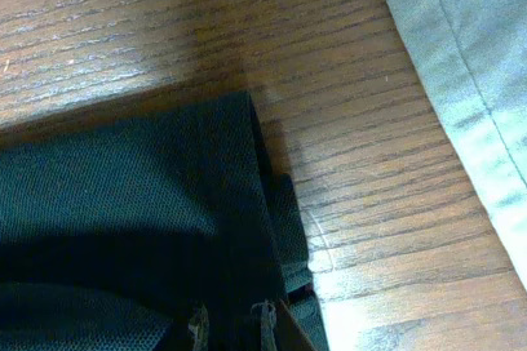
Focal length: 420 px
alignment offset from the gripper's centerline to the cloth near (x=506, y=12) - 7.2cm to the right and 6.5cm up
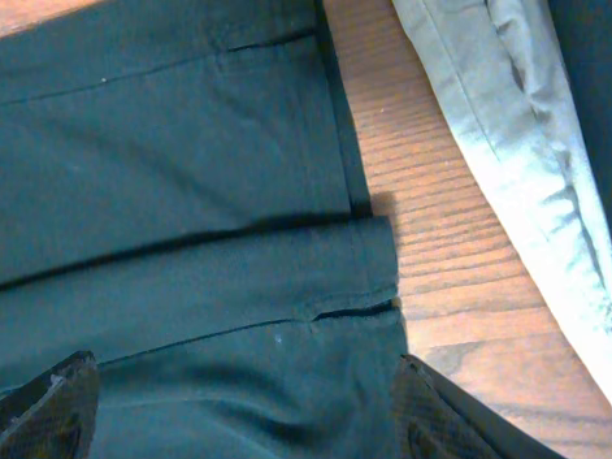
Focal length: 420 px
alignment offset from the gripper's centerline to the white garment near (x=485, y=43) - 10.5cm to the right and 7.0cm up
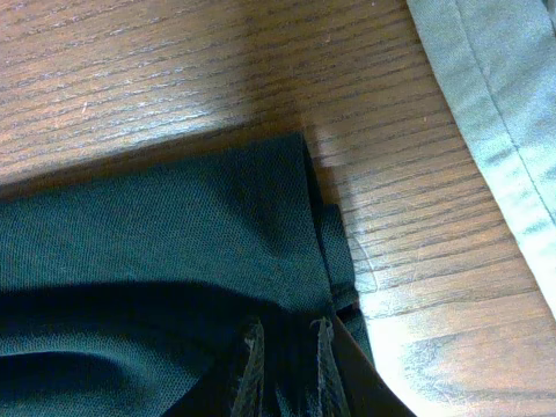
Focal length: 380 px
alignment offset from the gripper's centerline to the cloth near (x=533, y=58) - 7.1cm to the right and 6.5cm up
